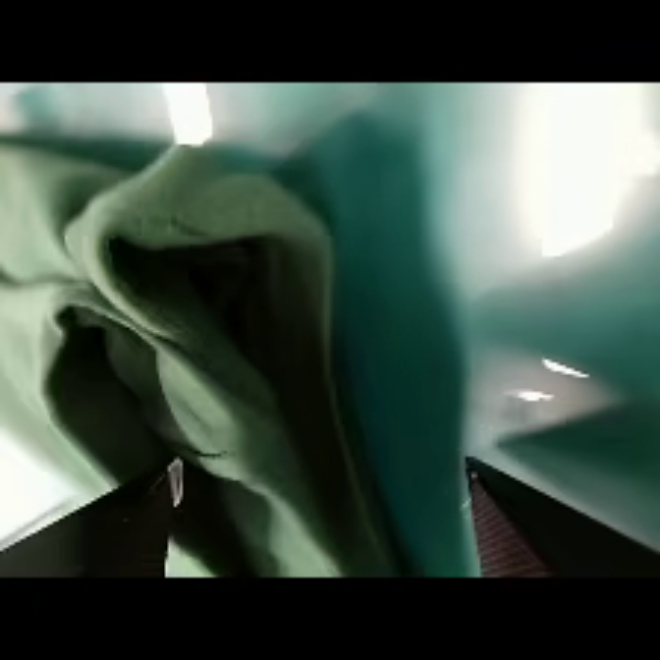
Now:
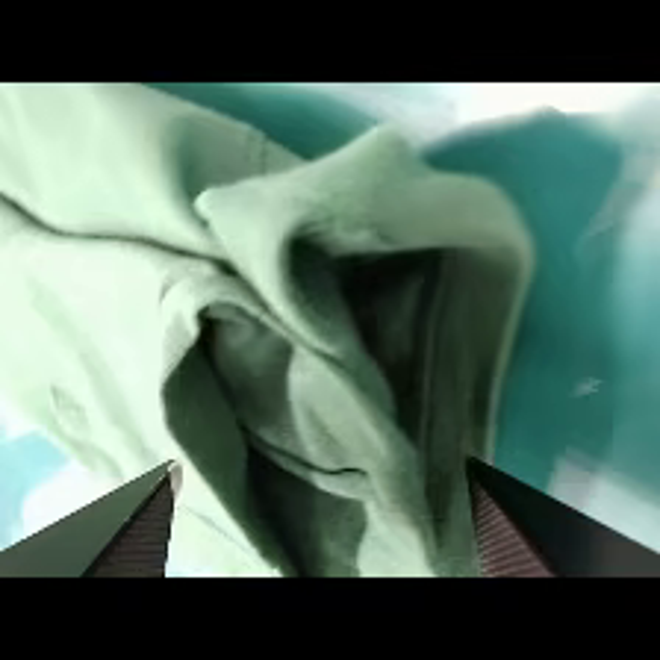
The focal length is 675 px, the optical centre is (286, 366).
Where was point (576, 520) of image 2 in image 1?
on the gripper
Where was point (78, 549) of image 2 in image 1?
on the gripper
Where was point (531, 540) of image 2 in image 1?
on the gripper
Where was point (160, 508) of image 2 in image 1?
on the gripper
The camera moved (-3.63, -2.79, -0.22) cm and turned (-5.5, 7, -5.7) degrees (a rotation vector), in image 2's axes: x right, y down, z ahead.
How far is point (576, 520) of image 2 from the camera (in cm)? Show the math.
In image 1: it moves with the camera, so can't triangulate
Estimated depth: about 12.4 cm
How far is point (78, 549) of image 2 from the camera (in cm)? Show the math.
In image 1: it moves with the camera, so can't triangulate
Estimated depth: about 11.9 cm
